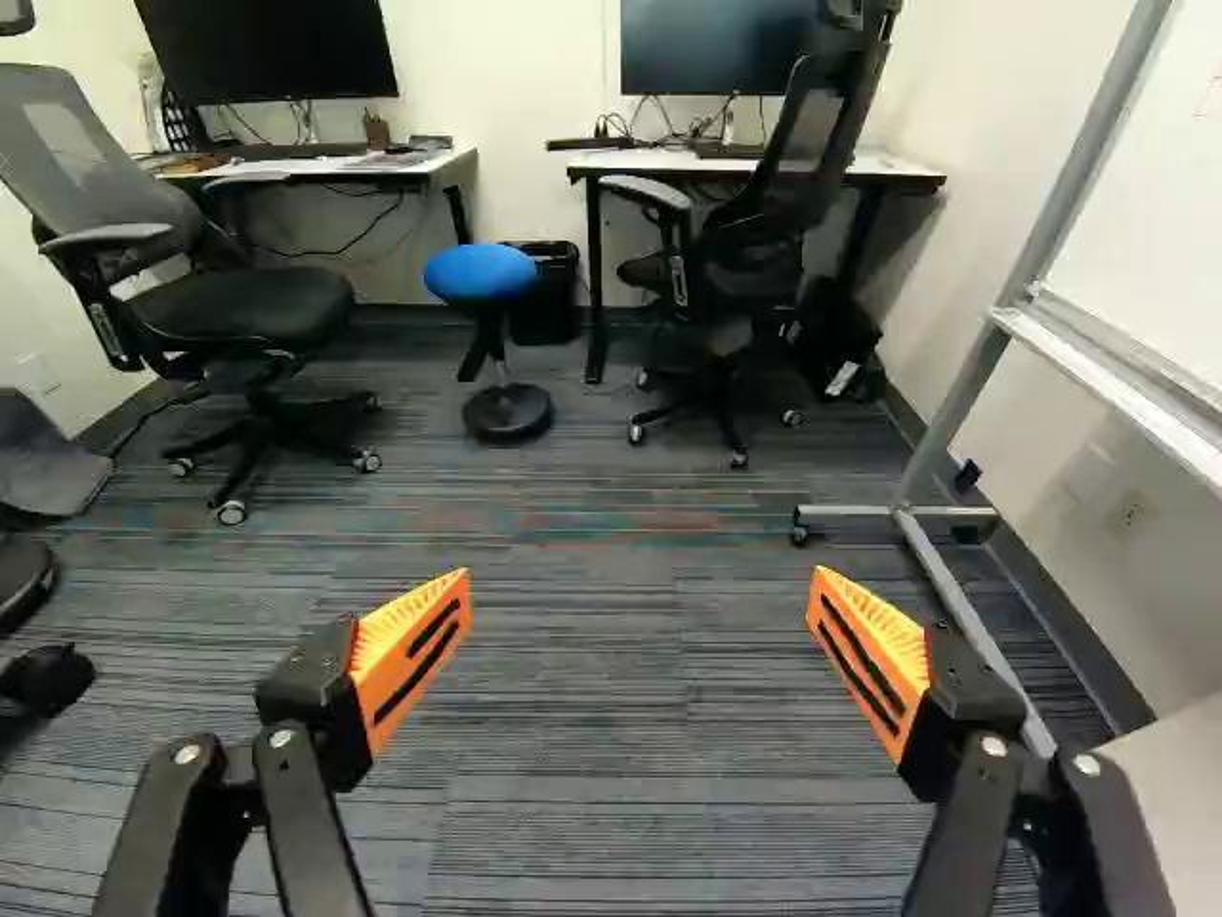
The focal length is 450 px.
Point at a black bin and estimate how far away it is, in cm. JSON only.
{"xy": [545, 316], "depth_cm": 211.1}
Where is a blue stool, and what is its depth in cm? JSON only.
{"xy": [482, 281], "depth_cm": 124.1}
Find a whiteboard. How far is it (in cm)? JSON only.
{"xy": [1138, 262], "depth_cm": 63.4}
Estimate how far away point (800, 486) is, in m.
1.461
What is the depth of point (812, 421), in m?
1.745
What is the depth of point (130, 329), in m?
1.011
